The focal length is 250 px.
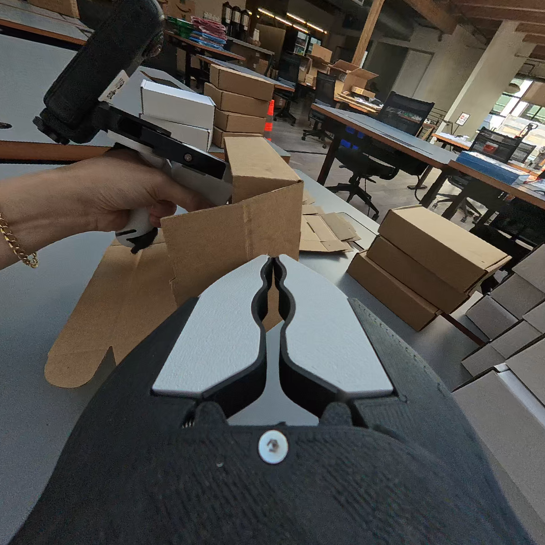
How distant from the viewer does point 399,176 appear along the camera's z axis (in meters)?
4.25

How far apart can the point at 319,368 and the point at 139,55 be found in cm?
25.8

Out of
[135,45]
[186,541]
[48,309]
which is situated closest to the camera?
[186,541]

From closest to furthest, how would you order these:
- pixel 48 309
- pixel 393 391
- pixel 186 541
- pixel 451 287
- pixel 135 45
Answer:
pixel 186 541, pixel 393 391, pixel 135 45, pixel 48 309, pixel 451 287

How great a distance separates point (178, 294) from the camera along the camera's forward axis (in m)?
0.13

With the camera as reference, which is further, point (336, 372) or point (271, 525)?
point (336, 372)

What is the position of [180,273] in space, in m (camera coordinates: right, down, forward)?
(-0.047, 0.000, 0.127)

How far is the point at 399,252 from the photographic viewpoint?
391 millimetres

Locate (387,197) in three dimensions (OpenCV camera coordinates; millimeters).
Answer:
(1502, -970, 3254)

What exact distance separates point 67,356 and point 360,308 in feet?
0.62

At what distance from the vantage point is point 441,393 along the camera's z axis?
0.06 m

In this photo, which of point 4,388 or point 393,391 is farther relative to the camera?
point 4,388

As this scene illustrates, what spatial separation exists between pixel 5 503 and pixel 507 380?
1.211 feet

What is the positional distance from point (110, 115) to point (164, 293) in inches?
5.56

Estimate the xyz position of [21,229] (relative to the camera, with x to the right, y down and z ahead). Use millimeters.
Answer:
(-188, -32, 188)

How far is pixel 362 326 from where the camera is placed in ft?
0.27

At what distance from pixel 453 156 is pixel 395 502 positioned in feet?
7.68

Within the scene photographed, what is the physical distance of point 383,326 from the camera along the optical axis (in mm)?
83

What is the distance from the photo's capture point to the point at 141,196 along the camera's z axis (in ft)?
0.71

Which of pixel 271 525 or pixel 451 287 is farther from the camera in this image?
pixel 451 287

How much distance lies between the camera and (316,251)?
0.47m

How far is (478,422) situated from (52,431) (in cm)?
35.0

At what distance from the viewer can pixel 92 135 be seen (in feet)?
0.69
